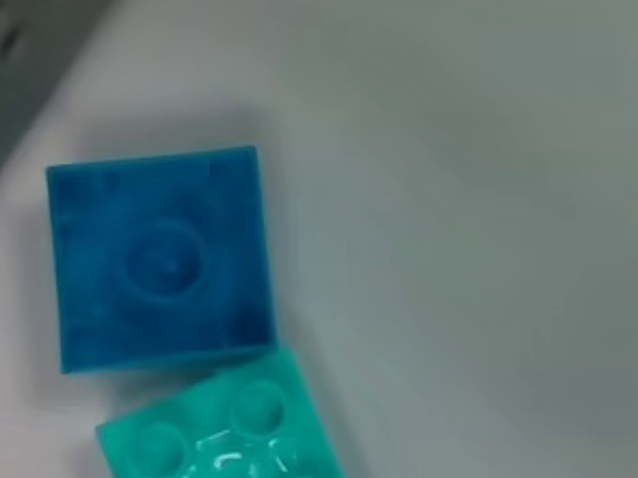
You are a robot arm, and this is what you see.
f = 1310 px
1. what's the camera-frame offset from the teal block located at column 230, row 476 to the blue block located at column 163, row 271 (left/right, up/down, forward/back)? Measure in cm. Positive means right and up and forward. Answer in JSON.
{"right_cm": -1.1, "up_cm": 3.1, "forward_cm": 0.5}
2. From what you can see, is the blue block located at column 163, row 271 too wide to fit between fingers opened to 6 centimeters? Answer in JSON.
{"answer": false}
